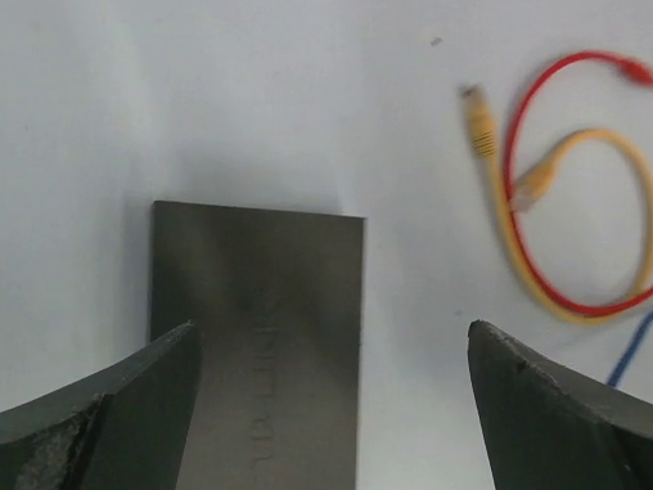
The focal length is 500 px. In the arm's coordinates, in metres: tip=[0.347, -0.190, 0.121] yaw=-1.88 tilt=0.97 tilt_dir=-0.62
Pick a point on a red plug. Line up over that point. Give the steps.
Red plug: pixel (636, 71)
Going straight down, the gripper lands at: (257, 317)
Offset right in the picture ≈ 0.284 m
Offset up in the picture ≈ 0.168 m
Picture right, in the arm's axes = (cos(yaw), sin(yaw)) = (cos(-1.88), sin(-1.88)) = (-0.304, -0.953)
Picture up, in the arm's axes = (-sin(yaw), cos(yaw)) = (0.953, -0.304)
Move = offset right × picture right + offset up × picture up = 0.284 × (-0.304, -0.953) + 0.168 × (0.953, -0.304) = (0.074, -0.322) m
Goal = tip + move = (0.347, -0.190) + (0.074, -0.322) = (0.421, -0.512) m
Distance to move = √(0.074² + (-0.322)²) = 0.330 m
Already lined up (within 0.02 m)? 0.330 ≥ 0.02, so no
